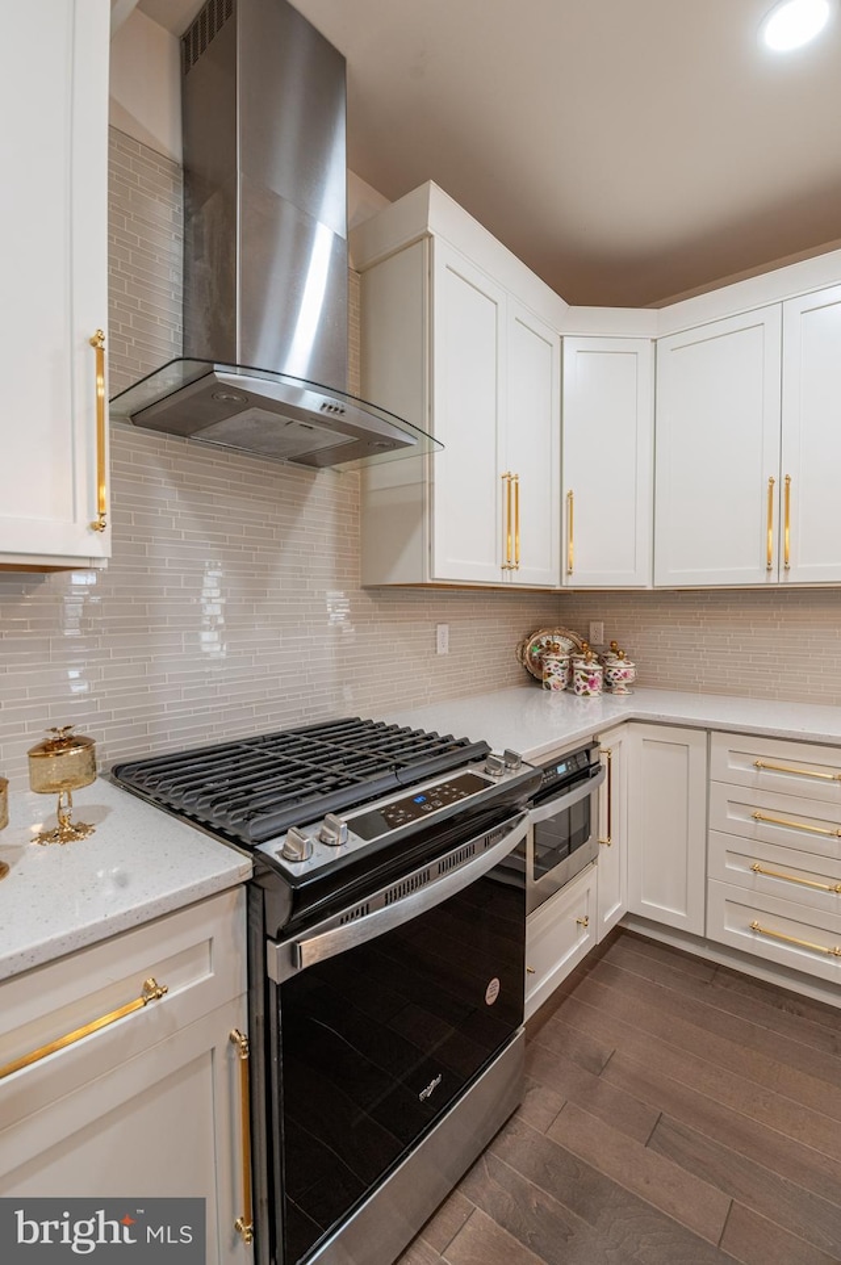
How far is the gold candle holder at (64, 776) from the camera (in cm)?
100.1
